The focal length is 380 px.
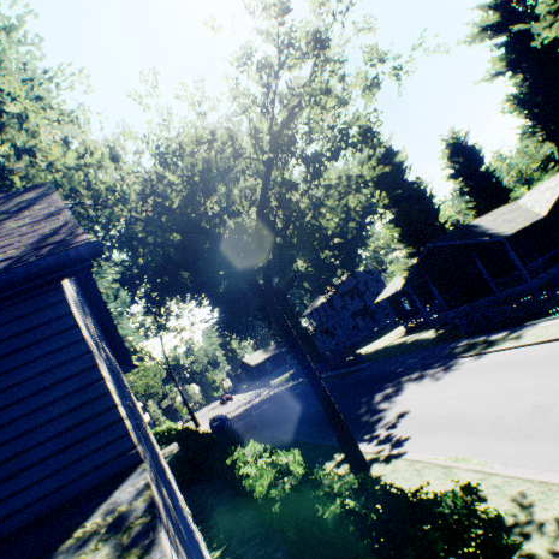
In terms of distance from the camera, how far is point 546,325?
731 inches

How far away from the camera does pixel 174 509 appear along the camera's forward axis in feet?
16.5

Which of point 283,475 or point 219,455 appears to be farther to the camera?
point 219,455

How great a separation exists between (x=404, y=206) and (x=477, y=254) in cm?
931

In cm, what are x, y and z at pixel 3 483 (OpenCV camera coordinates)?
(-274, 203, 346)

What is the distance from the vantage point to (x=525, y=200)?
1310 inches

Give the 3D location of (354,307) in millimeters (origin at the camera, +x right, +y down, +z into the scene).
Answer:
(11330, 4601, 60233)

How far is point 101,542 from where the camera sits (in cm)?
258

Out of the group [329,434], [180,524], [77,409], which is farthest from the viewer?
[329,434]

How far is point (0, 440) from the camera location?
3.58 meters

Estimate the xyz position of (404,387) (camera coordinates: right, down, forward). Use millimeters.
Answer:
(6552, 5820, 20347)

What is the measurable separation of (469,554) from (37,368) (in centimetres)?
550

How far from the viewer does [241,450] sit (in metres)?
14.4

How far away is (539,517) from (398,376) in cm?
1697

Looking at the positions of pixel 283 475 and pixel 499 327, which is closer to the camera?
pixel 283 475

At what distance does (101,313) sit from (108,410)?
895cm

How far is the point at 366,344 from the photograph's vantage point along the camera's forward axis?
51.9m

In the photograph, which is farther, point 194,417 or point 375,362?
point 194,417

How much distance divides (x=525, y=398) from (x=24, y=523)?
527 inches

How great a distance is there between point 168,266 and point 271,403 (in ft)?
61.0

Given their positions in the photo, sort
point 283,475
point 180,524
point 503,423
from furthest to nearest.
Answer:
point 503,423 → point 283,475 → point 180,524

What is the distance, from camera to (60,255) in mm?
3956

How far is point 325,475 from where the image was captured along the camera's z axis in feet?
26.2
